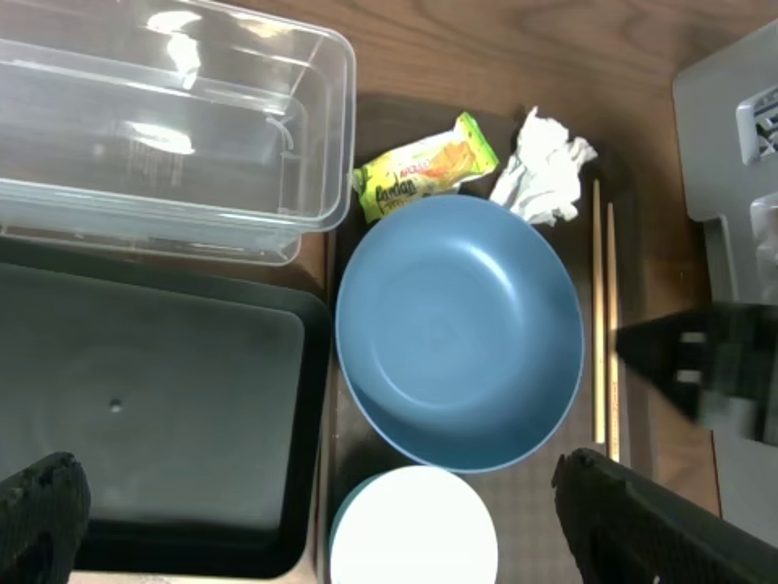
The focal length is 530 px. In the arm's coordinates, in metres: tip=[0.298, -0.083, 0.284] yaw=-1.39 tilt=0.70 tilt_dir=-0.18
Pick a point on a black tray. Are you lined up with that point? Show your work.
Black tray: at (46, 349)
Going straight down, the gripper lands at: (196, 416)
Gap right in the image ≈ -0.100 m
Gap up in the image ≈ 0.043 m
Image right, in the arm's axes = (cos(yaw), sin(yaw)) = (cos(-1.39), sin(-1.39)) = (0.180, -0.984)
Image up, in the arm's axes = (-sin(yaw), cos(yaw)) = (0.984, 0.180)
Move = gap right × image right + gap up × image up = -0.100 × (0.180, -0.984) + 0.043 × (0.984, 0.180) = (0.024, 0.106) m
Goal = tip + move = (0.298, -0.083) + (0.024, 0.106) = (0.322, 0.023) m
Distance to move = √(0.024² + 0.106²) = 0.109 m
Lined up (within 0.02 m)? 0.109 ≥ 0.02, so no
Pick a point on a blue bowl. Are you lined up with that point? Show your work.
Blue bowl: at (461, 330)
Going straight down, the gripper lands at: (196, 416)
Gap right in the image ≈ 0.204 m
Gap up in the image ≈ 0.067 m
Image right, in the arm's axes = (cos(yaw), sin(yaw)) = (cos(-1.39), sin(-1.39)) = (0.180, -0.984)
Image up, in the arm's axes = (-sin(yaw), cos(yaw)) = (0.984, 0.180)
Move = gap right × image right + gap up × image up = 0.204 × (0.180, -0.984) + 0.067 × (0.984, 0.180) = (0.103, -0.189) m
Goal = tip + move = (0.298, -0.083) + (0.103, -0.189) = (0.401, -0.272) m
Distance to move = √(0.103² + (-0.189)²) = 0.215 m
Lined up (within 0.02 m)? 0.215 ≥ 0.02, so no
